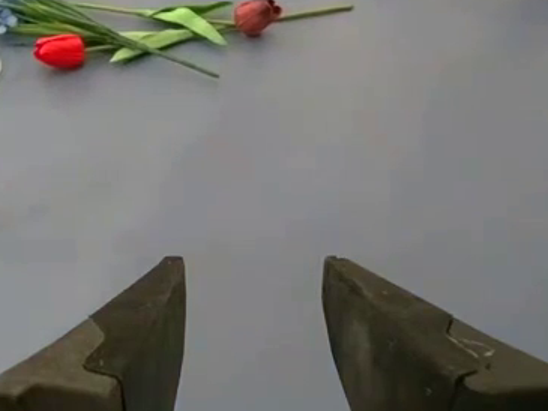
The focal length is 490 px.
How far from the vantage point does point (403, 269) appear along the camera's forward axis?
0.348 metres

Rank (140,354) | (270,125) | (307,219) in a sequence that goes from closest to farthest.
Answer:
(140,354) → (307,219) → (270,125)

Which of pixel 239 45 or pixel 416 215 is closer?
pixel 416 215

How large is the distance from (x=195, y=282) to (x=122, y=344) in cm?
26.8

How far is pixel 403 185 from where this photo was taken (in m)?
0.394

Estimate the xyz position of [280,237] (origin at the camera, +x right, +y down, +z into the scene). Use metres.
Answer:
(0.003, 0.023, 0.355)

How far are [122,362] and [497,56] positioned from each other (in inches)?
20.77

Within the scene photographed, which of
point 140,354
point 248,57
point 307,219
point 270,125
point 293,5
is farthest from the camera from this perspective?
point 293,5

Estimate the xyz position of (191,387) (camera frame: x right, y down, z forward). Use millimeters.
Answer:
(-50, 108, 286)

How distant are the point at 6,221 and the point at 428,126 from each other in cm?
35.4

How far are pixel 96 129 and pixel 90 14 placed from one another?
185 mm

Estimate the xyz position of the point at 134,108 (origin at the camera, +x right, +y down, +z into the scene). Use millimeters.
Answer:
(-127, -87, 425)

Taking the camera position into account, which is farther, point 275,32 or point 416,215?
point 275,32

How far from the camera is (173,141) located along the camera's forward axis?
0.404 m

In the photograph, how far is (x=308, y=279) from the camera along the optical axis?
13.26 inches

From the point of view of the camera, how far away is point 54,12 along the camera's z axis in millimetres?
473

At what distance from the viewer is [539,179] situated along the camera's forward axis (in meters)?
0.408

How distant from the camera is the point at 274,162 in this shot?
39.8cm

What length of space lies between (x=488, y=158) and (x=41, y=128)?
1.241 ft

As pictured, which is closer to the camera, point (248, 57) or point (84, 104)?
point (84, 104)

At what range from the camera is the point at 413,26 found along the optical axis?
1.721ft

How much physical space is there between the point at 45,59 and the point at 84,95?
0.055m

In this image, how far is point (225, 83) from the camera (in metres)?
0.454
